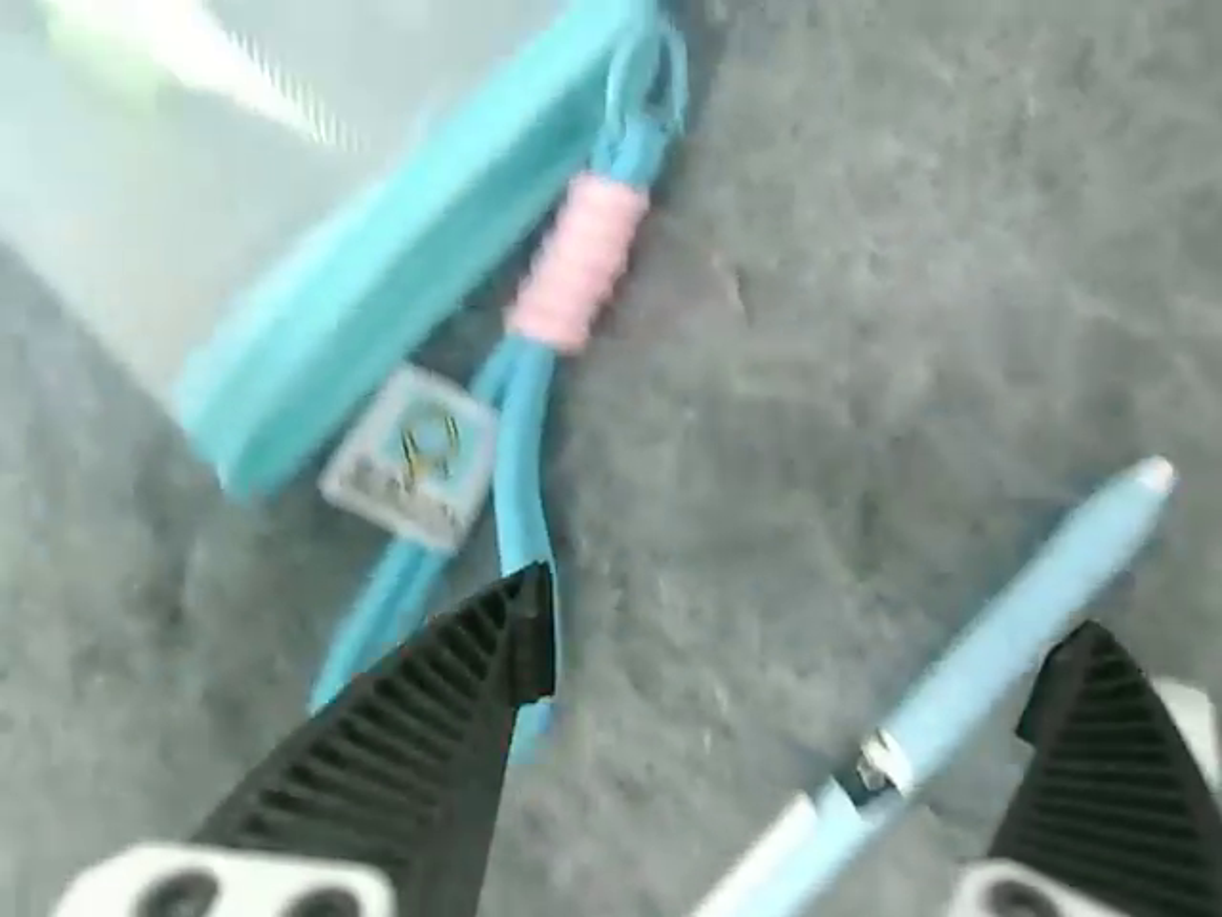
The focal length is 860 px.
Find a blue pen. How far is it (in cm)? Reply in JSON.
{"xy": [993, 650], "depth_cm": 15.9}
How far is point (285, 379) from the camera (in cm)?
16.2
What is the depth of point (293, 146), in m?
0.179
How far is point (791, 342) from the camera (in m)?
0.167
